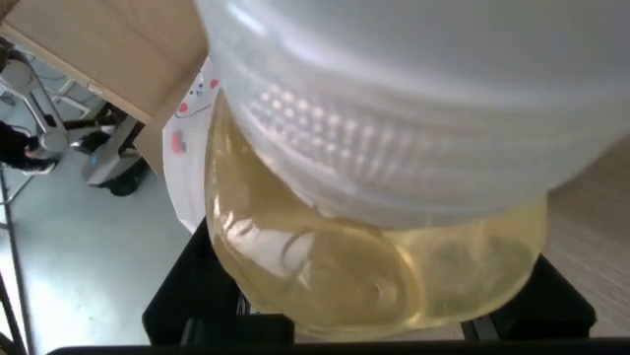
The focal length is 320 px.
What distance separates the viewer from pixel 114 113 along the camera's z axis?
68.32 inches

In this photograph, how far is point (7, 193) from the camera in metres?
2.354

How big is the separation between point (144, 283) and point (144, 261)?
0.347 ft

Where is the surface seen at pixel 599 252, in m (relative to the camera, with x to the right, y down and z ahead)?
(0.234, 0.062, 0.263)

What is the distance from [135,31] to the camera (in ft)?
1.909

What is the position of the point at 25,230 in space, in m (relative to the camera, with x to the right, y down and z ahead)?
(-1.887, 0.342, 2.054)

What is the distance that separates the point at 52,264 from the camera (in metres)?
1.780

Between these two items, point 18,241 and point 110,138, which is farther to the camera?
point 18,241

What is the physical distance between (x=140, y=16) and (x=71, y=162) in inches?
84.18

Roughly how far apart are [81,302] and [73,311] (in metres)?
0.055

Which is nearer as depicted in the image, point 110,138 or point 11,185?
point 110,138

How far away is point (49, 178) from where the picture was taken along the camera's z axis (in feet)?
7.295

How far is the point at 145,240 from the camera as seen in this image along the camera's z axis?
61.65 inches

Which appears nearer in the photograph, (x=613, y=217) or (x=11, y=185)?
(x=613, y=217)

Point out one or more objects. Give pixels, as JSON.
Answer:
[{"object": "bottle", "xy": [374, 197]}]

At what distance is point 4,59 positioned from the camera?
1.282m

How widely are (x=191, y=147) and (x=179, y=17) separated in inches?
14.77

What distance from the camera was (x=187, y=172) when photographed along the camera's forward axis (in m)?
0.372
